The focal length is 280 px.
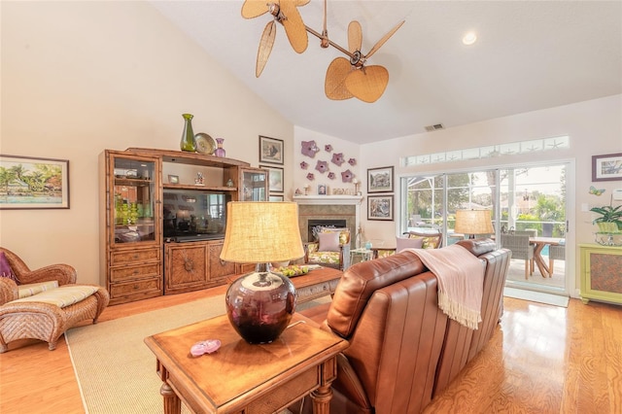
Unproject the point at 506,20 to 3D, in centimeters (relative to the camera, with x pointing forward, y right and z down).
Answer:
(280, 196, -186)

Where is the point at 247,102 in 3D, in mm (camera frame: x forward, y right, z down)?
(5047, -1148, -1884)

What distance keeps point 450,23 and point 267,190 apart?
3374 mm

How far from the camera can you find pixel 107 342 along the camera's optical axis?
2.50 metres

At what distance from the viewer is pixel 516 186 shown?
445cm

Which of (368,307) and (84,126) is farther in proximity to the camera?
(84,126)

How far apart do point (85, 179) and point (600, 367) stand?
18.2 ft

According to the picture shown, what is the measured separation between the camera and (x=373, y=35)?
131 inches

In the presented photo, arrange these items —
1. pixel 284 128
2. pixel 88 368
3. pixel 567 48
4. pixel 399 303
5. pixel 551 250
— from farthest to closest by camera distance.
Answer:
1. pixel 284 128
2. pixel 551 250
3. pixel 567 48
4. pixel 88 368
5. pixel 399 303

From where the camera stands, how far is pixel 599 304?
3.60m

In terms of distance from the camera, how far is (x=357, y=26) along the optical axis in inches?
97.0

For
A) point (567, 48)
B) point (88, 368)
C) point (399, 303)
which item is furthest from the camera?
point (567, 48)

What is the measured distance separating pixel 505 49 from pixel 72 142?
17.2ft

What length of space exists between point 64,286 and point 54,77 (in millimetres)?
2482

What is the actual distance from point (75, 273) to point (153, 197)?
1191 millimetres

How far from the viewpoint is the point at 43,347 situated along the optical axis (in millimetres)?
2441

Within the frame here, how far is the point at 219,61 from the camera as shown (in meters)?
4.66

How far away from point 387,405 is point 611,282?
3.96 m

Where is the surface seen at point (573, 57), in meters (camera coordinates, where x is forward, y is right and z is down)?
(3.11, 2.92, -1.66)

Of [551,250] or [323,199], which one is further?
[323,199]

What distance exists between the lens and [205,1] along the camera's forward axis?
11.6 ft

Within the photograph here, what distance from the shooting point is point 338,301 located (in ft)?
4.42

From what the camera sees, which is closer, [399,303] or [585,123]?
[399,303]
